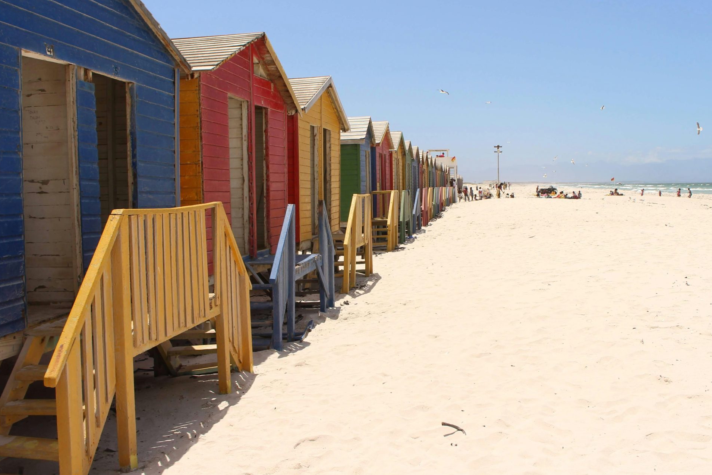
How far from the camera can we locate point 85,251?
4826 mm

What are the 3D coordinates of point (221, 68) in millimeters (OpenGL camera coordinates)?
(-1730, 2200, -6994)

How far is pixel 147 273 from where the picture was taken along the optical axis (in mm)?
3946

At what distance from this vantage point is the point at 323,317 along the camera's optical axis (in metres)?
7.97

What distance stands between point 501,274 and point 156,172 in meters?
6.67

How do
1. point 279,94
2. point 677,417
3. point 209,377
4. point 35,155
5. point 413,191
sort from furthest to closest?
point 413,191 > point 279,94 > point 209,377 > point 35,155 > point 677,417

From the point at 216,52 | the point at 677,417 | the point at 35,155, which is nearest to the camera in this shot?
the point at 677,417

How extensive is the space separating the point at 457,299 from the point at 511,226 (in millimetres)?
12586

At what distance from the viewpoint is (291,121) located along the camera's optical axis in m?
10.0

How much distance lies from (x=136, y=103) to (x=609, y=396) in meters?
5.19

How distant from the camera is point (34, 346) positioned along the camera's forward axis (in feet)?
13.1

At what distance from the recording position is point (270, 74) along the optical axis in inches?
341

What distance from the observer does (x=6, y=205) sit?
3.87 metres

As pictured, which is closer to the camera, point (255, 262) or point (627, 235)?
point (255, 262)

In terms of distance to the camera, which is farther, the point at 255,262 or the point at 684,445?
the point at 255,262

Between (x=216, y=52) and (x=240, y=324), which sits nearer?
(x=240, y=324)

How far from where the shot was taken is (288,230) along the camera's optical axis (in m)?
6.92

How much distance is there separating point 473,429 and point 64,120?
13.7 ft

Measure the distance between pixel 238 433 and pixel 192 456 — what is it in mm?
406

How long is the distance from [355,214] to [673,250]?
25.9ft

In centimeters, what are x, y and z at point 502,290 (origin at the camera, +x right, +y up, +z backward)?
(240, -86, -865)

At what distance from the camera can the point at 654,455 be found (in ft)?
11.6

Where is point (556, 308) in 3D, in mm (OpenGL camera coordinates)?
(2787, -976, -7295)
